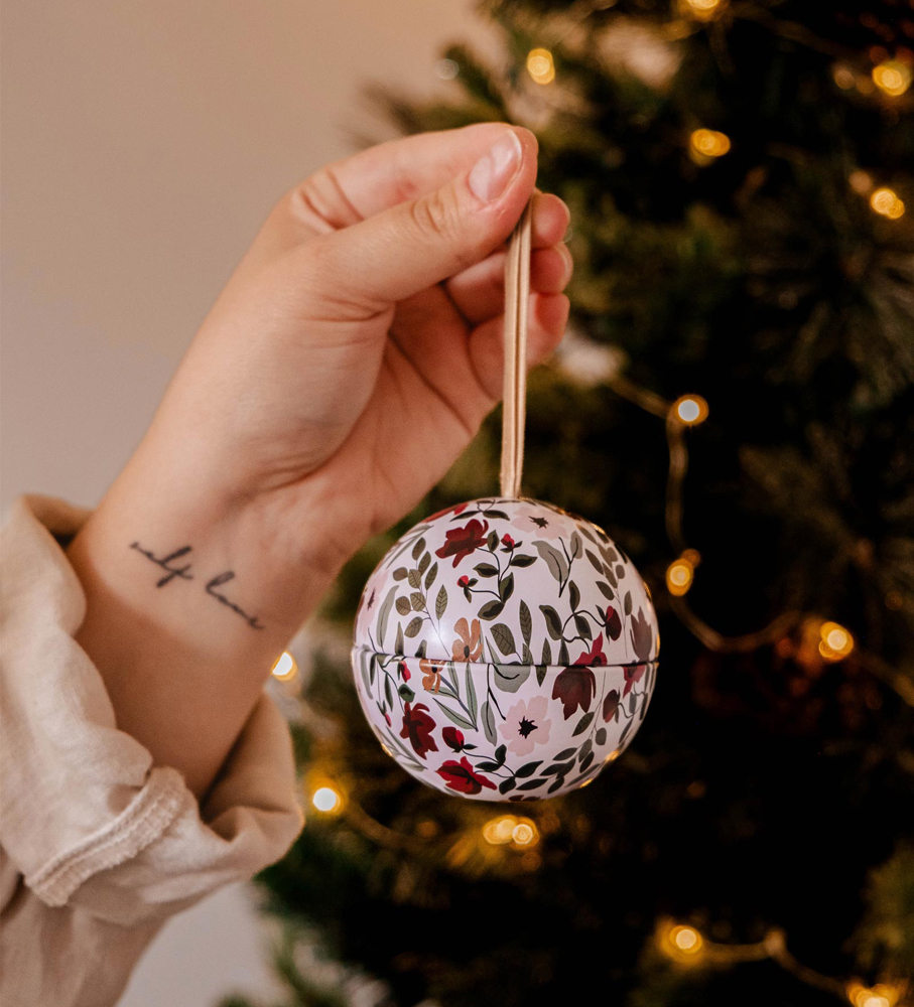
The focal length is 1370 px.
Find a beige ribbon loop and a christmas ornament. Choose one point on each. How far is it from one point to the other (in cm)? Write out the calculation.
Beige ribbon loop: at (516, 353), depth ≈ 36.3 cm
Christmas ornament: at (505, 629), depth ≈ 33.3 cm
Difference in the image plane ≈ 7.0 cm
Depth difference = 36.3 - 33.3 = 3.0 cm
Distance = √(difference in the image plane² + depth difference²) = √(7.0² + 3.0²) = 7.6 cm
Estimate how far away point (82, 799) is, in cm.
38.1
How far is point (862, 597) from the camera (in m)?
0.533
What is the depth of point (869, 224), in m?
0.499
